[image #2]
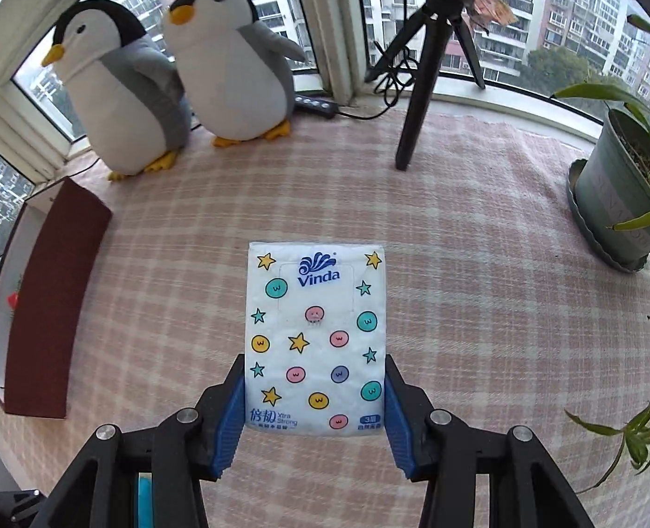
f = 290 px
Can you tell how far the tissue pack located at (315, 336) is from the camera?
Maybe 3.9 in.

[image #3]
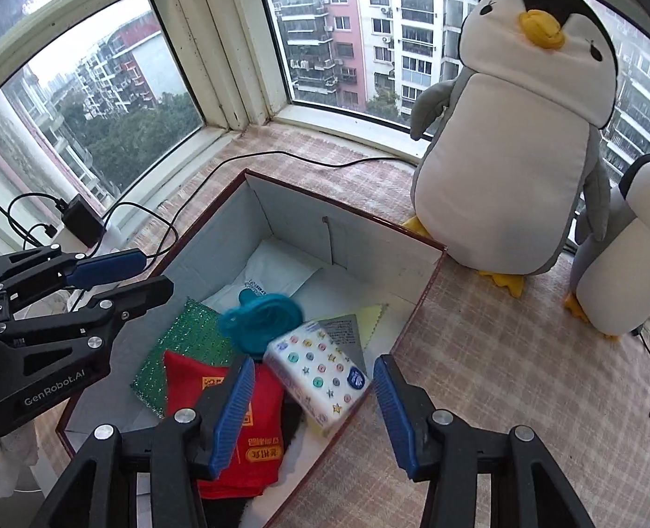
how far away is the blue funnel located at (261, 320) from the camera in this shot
I'd say 8.6 in.

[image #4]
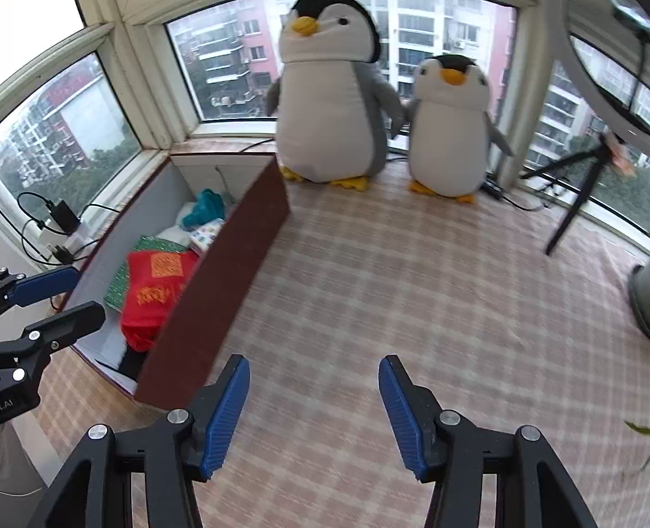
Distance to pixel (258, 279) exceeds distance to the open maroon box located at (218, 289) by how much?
Close to 2.8 in.

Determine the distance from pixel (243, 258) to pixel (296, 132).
About 7.8 in apart.

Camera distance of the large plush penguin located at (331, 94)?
Roughly 12.9 in.

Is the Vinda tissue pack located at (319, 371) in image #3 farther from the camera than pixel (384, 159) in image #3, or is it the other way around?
Pixel (384, 159) in image #3.

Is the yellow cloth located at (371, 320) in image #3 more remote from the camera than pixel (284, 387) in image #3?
Yes.

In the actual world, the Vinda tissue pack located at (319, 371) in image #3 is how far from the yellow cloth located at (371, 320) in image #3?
Around 3.2 in, point to point.

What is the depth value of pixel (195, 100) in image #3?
Somewhere near 16.3 in.

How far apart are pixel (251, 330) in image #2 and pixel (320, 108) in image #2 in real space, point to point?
Roughly 12.5 in.

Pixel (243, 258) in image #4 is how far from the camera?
12.5 in from the camera.

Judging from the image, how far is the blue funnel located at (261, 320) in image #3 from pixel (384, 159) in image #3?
11.2 in or so.

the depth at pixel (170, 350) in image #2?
Its depth is about 9.4 in.

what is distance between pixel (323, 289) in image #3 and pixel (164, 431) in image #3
Roughly 9.1 in in a straight line.

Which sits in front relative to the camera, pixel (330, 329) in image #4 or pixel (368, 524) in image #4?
That's pixel (368, 524) in image #4.

